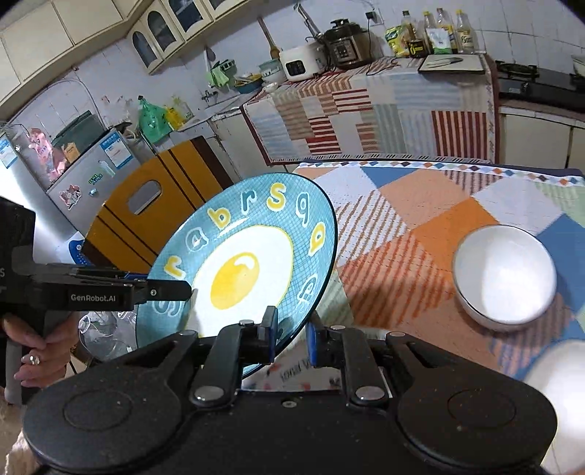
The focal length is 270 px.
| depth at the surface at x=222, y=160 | 200.8 centimetres. |
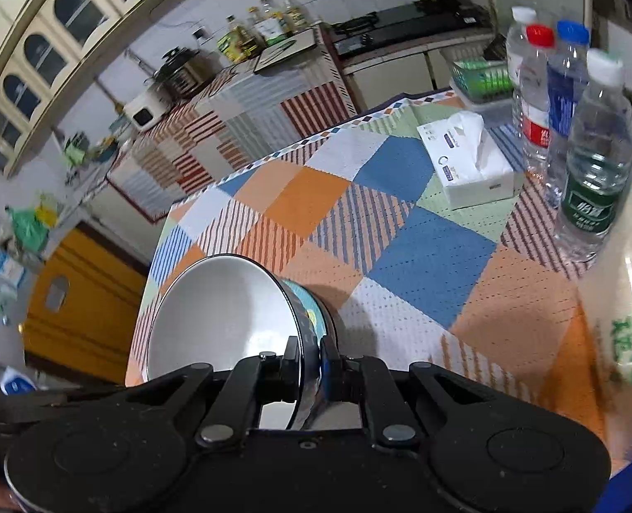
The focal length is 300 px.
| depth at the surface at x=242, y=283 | 18.2 centimetres. |
